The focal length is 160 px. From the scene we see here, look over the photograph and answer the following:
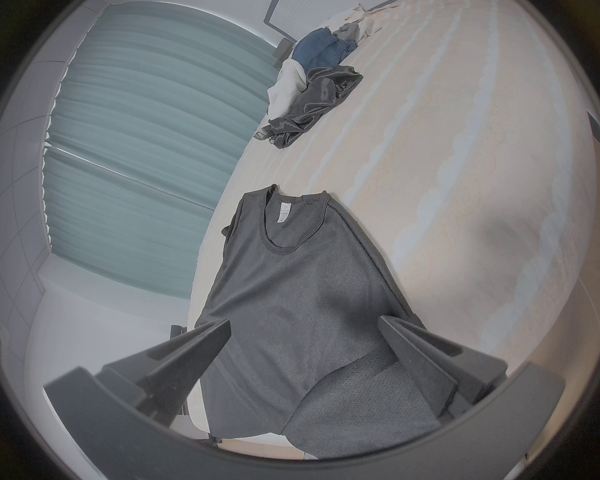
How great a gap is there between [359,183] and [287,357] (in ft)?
0.623

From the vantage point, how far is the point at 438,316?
0.227ft

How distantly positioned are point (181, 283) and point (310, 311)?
2.685 m

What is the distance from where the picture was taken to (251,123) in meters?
1.276

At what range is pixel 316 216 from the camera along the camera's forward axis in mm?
181

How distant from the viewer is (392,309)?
0.287 feet

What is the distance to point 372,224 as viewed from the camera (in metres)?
0.125

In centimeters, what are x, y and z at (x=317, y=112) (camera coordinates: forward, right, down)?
(25.1, 3.2, -23.5)

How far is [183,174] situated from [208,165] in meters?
0.275

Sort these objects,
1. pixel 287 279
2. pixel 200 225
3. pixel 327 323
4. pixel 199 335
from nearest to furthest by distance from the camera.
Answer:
pixel 199 335, pixel 327 323, pixel 287 279, pixel 200 225

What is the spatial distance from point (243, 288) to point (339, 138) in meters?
0.284

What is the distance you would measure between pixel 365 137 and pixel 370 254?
138 mm

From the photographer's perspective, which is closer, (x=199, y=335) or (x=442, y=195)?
(x=199, y=335)

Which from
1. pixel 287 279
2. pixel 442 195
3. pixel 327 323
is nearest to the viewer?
pixel 442 195

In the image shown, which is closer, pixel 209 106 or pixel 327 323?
pixel 327 323

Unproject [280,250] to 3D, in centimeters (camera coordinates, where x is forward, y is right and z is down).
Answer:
(21.7, -2.5, 1.3)

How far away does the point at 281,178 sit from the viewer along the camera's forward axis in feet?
1.004

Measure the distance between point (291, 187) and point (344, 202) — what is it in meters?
0.127

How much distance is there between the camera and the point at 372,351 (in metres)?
0.085

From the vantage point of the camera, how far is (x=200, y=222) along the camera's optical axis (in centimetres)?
164.2

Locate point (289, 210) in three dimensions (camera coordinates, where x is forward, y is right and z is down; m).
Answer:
(0.231, -0.014, -0.043)

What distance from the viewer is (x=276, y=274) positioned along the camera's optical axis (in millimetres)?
207

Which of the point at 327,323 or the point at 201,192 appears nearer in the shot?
the point at 327,323
